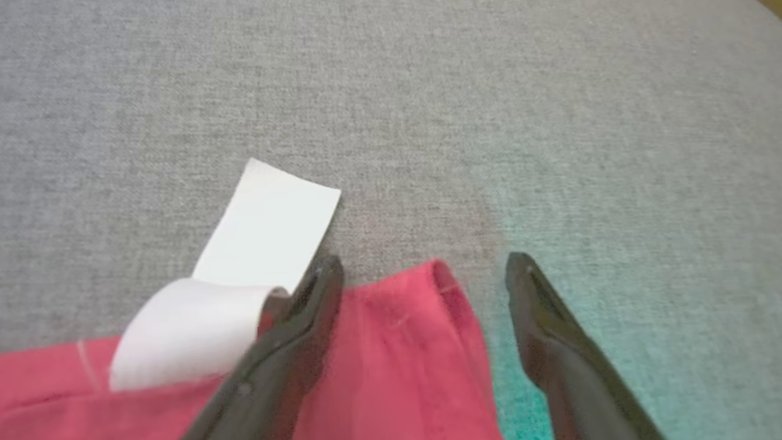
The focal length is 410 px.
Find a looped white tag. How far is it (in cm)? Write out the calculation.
Location: (251, 250)
Edge pixels: (153, 386), (305, 180)
Size in the image = sqrt((305 - 153)^2 + (386 - 180)^2) = 256 px
Real size: about 5.9 cm
Depth = focal length * real size / size in the image = 410 * 5.9 / 256 = 9.4 cm
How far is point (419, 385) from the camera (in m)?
0.092
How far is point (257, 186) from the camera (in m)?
0.108
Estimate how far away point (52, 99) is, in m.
0.110
